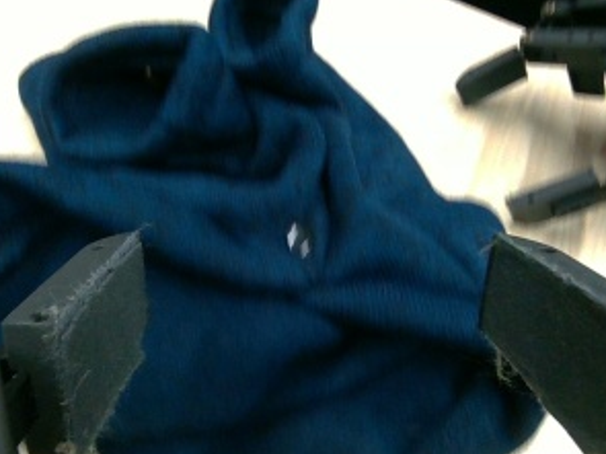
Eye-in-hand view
What is the distance between the camera and pixel <335, 241>? (in cm) Reply in plain English.
Approximately 15.9 cm.

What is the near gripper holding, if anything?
Nothing gripped; its fingers are apart

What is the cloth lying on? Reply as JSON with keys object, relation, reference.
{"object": "dark blue cloth", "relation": "on", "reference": "pale surface"}

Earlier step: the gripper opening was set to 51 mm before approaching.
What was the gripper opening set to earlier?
51 mm

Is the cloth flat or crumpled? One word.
Crumpled

With the dark blue cloth @ <251, 239> as zero, what's the depth of pixel <491, 109>? (in cm) Reply in plain English.
15.4 cm.

